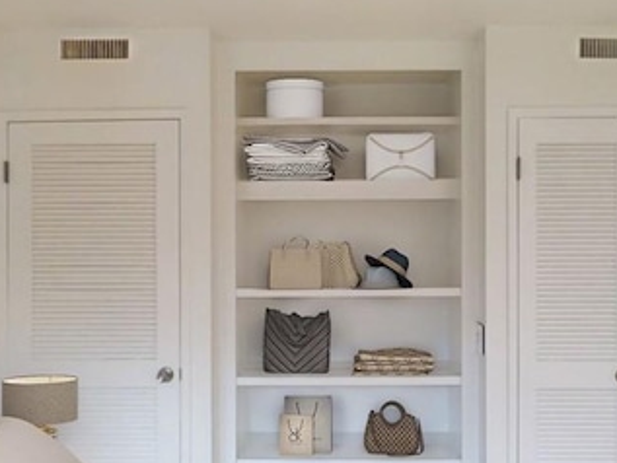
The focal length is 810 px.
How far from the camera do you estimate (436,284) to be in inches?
155

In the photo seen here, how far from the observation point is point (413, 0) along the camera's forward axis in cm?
311

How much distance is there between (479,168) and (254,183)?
3.27ft

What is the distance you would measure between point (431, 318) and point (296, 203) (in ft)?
2.83

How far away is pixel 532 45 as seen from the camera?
3.38 metres

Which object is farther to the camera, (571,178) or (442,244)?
(442,244)

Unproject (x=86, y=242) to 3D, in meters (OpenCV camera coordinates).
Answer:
(-0.93, 0.05, 3.56)

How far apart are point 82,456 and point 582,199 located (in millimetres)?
2385

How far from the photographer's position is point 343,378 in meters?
3.49

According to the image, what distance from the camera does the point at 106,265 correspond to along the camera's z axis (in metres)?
3.54

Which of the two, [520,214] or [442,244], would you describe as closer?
[520,214]

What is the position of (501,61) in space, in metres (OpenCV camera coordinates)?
(0.80, -0.71, 3.39)

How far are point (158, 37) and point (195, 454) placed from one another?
5.75 feet

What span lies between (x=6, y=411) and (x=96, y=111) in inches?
50.7

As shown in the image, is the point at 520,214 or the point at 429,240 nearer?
the point at 520,214

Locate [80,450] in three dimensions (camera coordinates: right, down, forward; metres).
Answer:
(-0.97, 0.94, 3.52)

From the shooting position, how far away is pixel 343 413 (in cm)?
389

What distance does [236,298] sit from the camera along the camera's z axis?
3672 mm

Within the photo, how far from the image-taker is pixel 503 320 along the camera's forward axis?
10.9 ft

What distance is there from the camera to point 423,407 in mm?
3871

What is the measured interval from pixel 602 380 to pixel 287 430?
138cm
